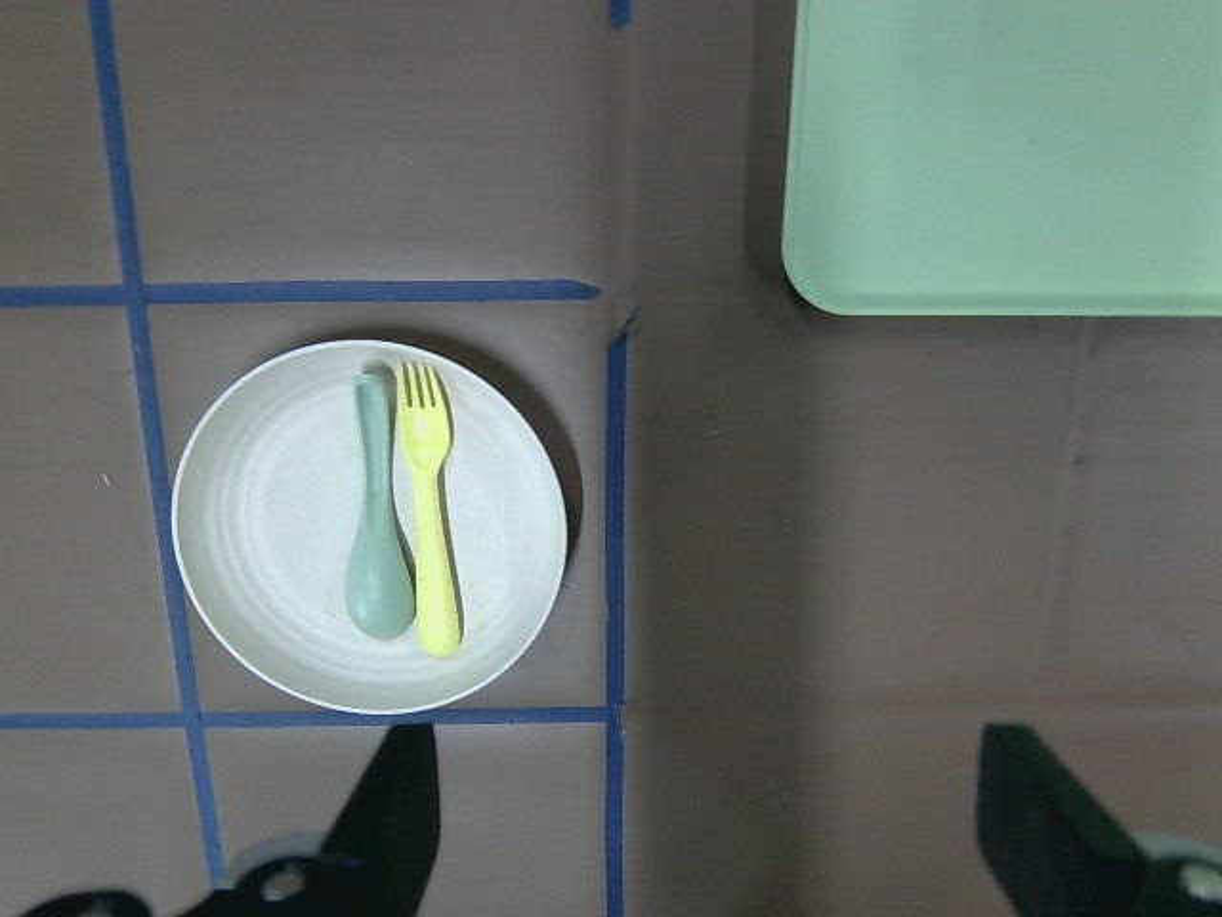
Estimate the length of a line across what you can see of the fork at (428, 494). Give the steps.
True size ≈ 16.3 cm
Edge pixels: (421, 365), (439, 656)
Size in the image = √((439 - 421)² + (656 - 365)²) = 292 px
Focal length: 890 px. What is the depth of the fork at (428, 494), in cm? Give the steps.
Distance from the camera = focal length · true size / size in the image = 890 · 16.3 / 292 = 49.7 cm
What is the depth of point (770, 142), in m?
0.433
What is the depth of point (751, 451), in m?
0.476
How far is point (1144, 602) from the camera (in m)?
0.494
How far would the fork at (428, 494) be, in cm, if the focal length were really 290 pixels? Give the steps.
Distance from the camera = focal length · true size / size in the image = 290 · 16.3 / 292 = 16.2 cm
